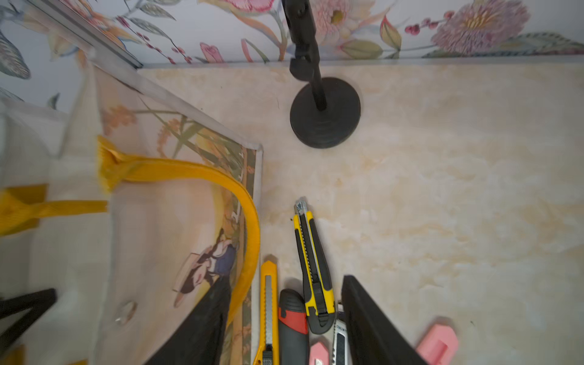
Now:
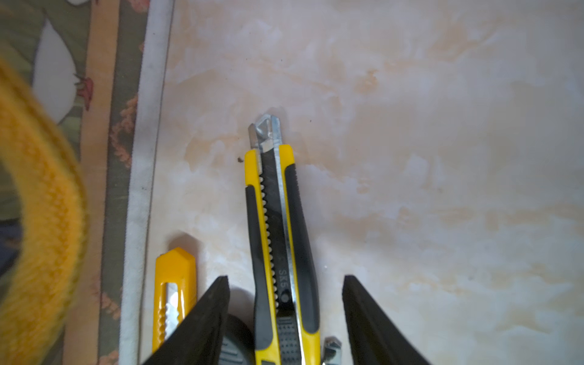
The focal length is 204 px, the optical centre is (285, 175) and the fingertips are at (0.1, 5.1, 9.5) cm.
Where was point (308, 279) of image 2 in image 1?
[325, 269]
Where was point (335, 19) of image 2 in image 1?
[322, 161]
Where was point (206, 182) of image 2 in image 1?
[278, 230]
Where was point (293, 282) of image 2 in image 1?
[318, 271]
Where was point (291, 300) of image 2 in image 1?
[318, 278]
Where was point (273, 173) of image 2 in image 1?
[305, 223]
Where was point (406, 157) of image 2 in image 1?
[359, 210]
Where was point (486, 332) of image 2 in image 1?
[413, 290]
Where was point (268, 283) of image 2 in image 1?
[308, 273]
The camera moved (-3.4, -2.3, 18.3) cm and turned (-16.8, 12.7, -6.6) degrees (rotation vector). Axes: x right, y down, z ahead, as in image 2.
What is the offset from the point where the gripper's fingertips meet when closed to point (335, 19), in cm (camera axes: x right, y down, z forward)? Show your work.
Same point in image 1: (322, 161)
Lens distortion: small, but non-square pixels can throw off triangulation
Estimated depth ≈ 12.1 cm
Right of the camera ≈ 3.0 cm
Down from the camera ≈ -8.6 cm
Offset = (right, down, depth) - fingertips = (3.0, -8.6, 12.1) - (0.1, 5.1, 9.5) = (2.9, -13.7, 2.6) cm
Between the fingers? no
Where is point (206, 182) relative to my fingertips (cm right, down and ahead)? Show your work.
Same point in image 1: (278, 230)
Lens distortion: small
With the camera's turn undone = (278, 230) rotated by (16.8, -12.7, 6.6) degrees = (230, 166)
Parallax in x = 230 - 206 = 24 px
Pixels from centre = 230 - 285 = -55 px
Depth = (focal length * move right - pixels from centre * move ahead) / parallax = (204 * (-3.4) - (-55) * 18.3) / 24 = (-693.6 - (-1006.5)) / 24 = 312.9 / 24 = 13.0 cm
Right of the camera = (x - centre x) * depth / focal length = (206 - 285) * 13.0 / 204 = -5.0 cm
Down from the camera = (y - centre y) * depth / focal length = (182 - 175) * 13.0 / 204 = 0.4 cm
Offset = (right, down, depth) - fingertips = (-5.0, 0.4, 13.0) - (0.1, 5.1, 9.5) = (-5.1, -4.7, 3.5) cm
Between the fingers? no
